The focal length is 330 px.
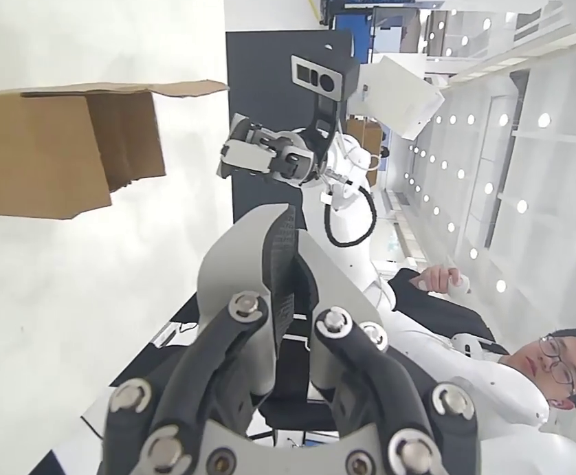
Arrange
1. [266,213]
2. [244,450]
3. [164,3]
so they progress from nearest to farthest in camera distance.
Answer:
[244,450]
[266,213]
[164,3]

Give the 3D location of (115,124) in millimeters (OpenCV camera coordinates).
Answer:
(-135, -88, 254)

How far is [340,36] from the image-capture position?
1.072 metres

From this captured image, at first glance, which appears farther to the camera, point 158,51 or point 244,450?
point 158,51

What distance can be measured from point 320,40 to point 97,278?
1.060 m

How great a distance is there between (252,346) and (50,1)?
359mm

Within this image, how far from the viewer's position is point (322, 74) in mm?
318

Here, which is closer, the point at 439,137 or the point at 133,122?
the point at 133,122

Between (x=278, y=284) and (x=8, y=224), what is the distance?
265mm

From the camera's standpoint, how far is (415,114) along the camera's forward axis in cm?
119.2

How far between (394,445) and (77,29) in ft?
1.331

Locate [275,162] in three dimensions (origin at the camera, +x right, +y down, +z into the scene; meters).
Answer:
(-0.012, -0.073, 0.321)

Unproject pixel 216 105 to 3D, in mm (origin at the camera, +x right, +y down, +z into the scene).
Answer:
(-134, -246, 609)

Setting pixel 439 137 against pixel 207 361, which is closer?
pixel 207 361

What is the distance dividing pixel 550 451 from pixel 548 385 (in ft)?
1.501

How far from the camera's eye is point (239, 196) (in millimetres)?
1325

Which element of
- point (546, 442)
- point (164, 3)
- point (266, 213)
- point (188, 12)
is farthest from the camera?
point (188, 12)

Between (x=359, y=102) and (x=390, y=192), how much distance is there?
6.882 meters

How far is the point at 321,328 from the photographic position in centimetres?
8.8

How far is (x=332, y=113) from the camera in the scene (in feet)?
1.201

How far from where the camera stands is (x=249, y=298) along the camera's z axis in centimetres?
9.2

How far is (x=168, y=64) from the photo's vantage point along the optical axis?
0.453 metres

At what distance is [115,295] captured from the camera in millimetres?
391
